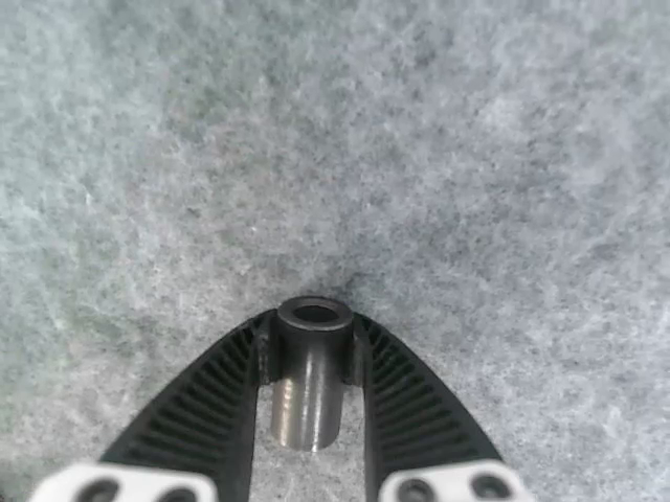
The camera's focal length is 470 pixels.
A gripper closing on the dark sleeve needs an opening of about 16 mm.
The dark sleeve is at a depth of 112 mm.
Measured end to end, the dark sleeve is approximately 38 mm.
